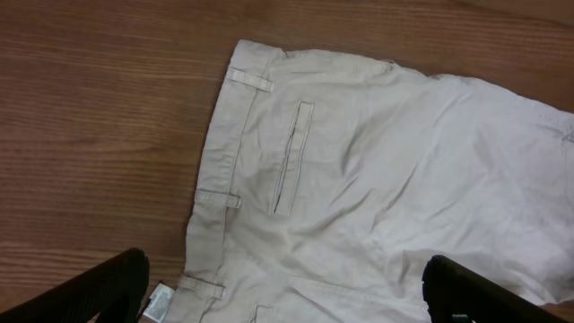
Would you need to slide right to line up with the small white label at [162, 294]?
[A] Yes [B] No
B
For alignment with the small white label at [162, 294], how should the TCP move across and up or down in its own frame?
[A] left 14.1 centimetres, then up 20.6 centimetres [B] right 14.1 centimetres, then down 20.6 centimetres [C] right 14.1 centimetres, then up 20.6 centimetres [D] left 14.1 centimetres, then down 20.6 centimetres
D
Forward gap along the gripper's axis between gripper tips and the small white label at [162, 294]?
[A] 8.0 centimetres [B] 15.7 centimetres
B
